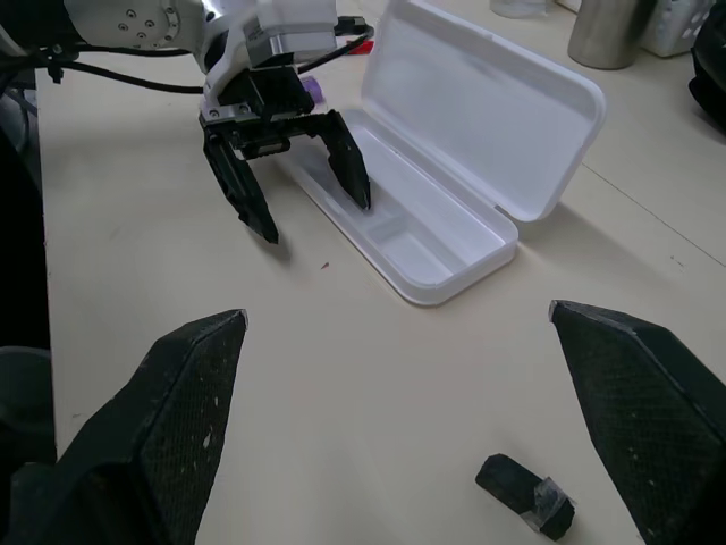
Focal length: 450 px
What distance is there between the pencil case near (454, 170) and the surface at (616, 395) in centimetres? Estimated: 26.5cm.
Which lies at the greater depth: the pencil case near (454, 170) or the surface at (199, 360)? The pencil case near (454, 170) is the more distant one.
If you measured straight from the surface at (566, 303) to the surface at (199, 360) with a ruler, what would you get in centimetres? Looks like 7.7cm.
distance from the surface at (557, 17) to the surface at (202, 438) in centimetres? Looks like 65.1cm.
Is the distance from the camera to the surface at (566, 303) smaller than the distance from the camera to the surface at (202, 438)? no
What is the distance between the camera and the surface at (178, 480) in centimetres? Approximately 6.6cm.
